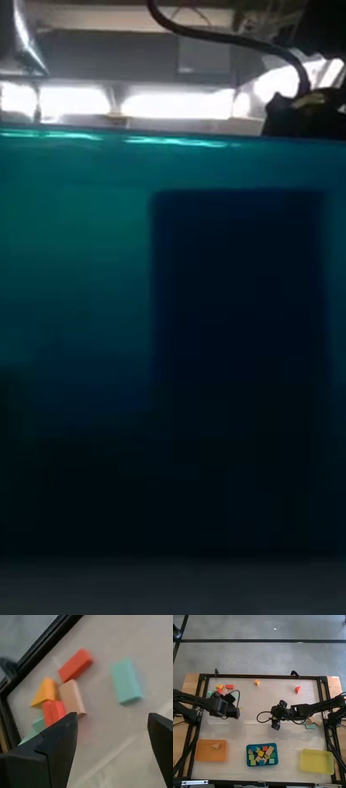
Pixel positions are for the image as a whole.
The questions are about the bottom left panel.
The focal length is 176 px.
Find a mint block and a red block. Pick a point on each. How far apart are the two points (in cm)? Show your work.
Mint block: pixel (125, 682), depth ≈ 24.6 cm
Red block: pixel (76, 664), depth ≈ 29.7 cm
Difference in the image plane ≈ 8.1 cm
Depth difference = 29.7 − 24.6 = 5.1 cm
Total distance = √(difference in the image plane² + depth difference²) = √(8.1² + 5.1²) = 9.6 cm
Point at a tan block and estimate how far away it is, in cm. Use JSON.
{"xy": [71, 697], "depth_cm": 28.4}
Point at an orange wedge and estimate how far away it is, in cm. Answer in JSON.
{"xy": [44, 693], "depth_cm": 30.2}
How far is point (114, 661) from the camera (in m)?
0.280
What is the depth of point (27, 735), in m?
0.330
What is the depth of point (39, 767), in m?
0.053
